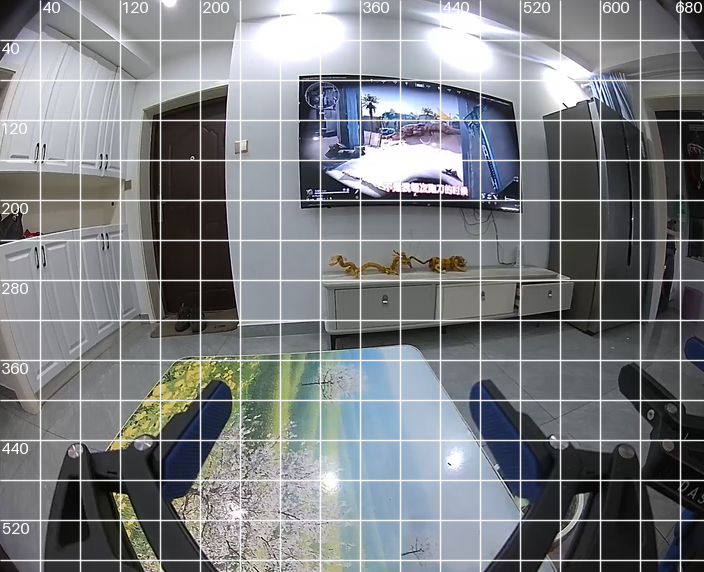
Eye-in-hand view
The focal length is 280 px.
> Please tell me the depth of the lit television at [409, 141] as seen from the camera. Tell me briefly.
Depth: 1.57 m.
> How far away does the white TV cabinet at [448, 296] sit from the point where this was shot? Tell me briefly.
Looks like 1.61 m.
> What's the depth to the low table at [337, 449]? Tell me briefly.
0.34 m or so.
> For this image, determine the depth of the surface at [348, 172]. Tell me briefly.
Maybe 1.58 m.
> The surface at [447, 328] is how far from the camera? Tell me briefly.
1.85 m from the camera.
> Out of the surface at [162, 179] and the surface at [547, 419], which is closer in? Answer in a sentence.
I'd say the surface at [547, 419].
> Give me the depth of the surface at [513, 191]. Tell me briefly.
Depth: 1.72 m.
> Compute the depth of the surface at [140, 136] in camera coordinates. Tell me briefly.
Depth: 1.72 m.
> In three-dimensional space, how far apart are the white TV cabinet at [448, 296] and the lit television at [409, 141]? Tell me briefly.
Roughly 0.98 m.
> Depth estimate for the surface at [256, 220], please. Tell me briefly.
Around 1.66 m.
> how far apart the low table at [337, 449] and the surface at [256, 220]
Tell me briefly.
Close to 1.57 m.
